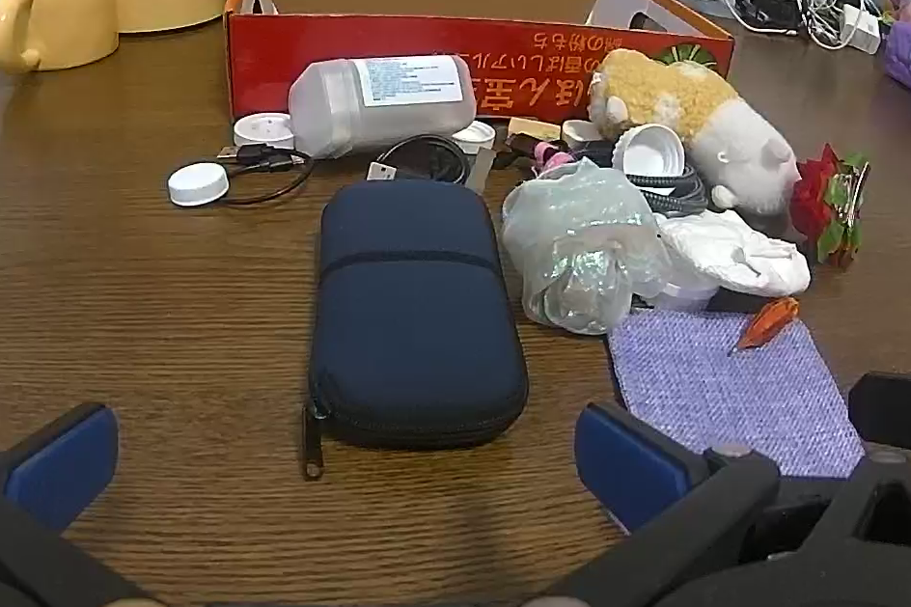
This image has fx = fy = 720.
Q1. In this picture, how far from the camera is the red cardboard box at 532,32?
A1. 16.0 inches

Q2. Would a ruler show the navy fabric case at 413,354 as wider than 6 inches?
A2. no

Q3. The purple woven pouch at 773,398 is how far from the camera?
A3. 9.3 inches

